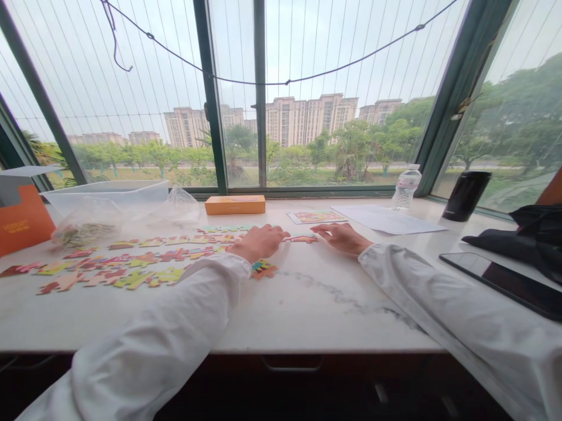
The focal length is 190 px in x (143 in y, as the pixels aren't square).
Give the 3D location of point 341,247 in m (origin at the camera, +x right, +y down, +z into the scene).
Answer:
(0.127, 0.104, 0.417)

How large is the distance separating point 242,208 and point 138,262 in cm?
38.6

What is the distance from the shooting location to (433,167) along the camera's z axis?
0.95 m

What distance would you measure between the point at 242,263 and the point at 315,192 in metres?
0.72

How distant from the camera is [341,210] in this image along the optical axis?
76.7 centimetres

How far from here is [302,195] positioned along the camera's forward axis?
3.073 ft

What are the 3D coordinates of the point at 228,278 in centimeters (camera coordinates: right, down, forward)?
(-7.6, 13.0, 26.4)

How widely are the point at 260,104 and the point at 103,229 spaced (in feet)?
2.70

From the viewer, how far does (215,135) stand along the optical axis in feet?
2.36

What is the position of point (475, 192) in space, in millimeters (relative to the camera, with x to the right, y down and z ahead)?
(596, -74, 647)

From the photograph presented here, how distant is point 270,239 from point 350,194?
72.1 centimetres

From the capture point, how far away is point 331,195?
3.140 feet

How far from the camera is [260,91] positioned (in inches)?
28.21

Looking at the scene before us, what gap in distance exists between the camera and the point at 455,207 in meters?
0.68

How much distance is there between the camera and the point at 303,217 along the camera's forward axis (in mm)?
670

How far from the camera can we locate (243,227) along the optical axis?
568 millimetres
